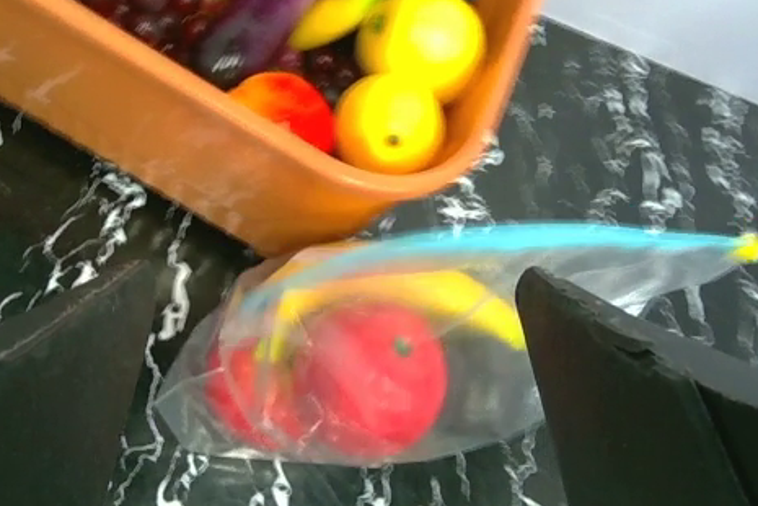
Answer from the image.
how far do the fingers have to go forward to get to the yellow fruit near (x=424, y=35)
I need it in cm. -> It's 25.2 cm.
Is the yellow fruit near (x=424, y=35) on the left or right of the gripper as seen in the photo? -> Confirmed: right.
